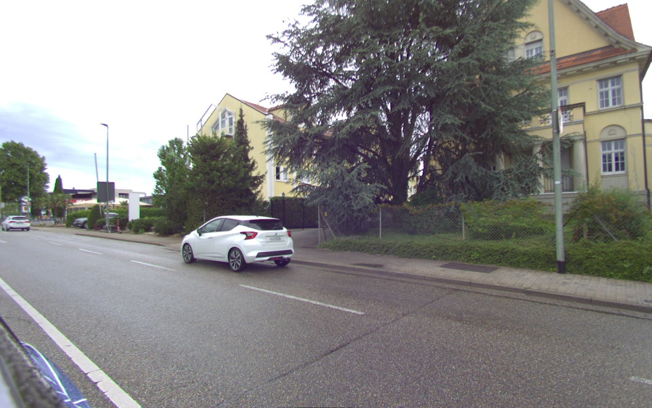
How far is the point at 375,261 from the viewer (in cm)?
1016

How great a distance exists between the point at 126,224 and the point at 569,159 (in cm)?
3069

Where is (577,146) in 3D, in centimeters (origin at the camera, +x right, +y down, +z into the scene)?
(1273, -275, 1684)

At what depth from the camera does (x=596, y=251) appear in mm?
7408

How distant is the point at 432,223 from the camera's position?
15433 mm

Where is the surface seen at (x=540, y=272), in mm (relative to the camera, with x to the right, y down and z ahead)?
(5040, 1549, 7786)

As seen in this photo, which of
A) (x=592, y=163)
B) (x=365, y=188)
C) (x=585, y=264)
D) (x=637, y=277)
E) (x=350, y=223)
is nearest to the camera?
(x=637, y=277)

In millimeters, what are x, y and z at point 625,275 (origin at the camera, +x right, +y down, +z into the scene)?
(6300, 1451, 7009)

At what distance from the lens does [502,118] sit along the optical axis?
11116mm

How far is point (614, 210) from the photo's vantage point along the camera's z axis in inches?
316

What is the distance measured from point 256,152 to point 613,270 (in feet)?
104

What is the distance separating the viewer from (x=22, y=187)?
75.4 meters

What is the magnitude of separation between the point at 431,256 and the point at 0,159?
320ft

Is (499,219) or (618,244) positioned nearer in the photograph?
(618,244)

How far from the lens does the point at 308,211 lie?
25258mm

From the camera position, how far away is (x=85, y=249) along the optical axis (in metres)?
15.3

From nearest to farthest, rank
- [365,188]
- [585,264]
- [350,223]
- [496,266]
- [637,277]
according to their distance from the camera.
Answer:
[637,277] < [585,264] < [496,266] < [365,188] < [350,223]

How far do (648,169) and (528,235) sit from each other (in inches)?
507

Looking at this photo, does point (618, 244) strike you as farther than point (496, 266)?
No

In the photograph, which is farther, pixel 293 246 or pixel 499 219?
pixel 499 219

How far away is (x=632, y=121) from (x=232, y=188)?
21.3 metres

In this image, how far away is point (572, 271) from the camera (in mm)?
7631

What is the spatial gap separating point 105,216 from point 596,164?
38296 millimetres
